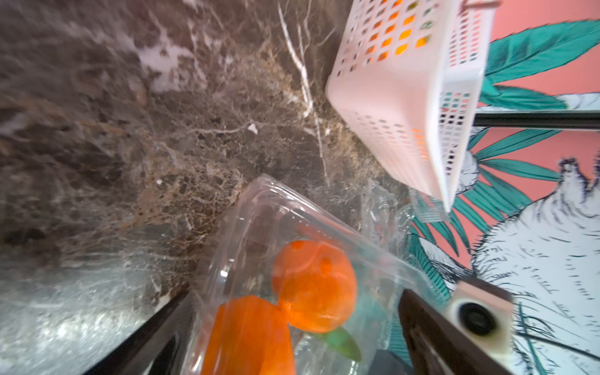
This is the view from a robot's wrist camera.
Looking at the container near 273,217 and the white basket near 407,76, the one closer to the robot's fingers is the container.
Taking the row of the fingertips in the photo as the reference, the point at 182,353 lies below it.
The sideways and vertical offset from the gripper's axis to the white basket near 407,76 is 7.2 cm to the right and 8.4 cm up.
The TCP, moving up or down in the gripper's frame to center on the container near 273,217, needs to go 2.5 cm down.
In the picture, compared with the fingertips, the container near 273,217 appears higher.
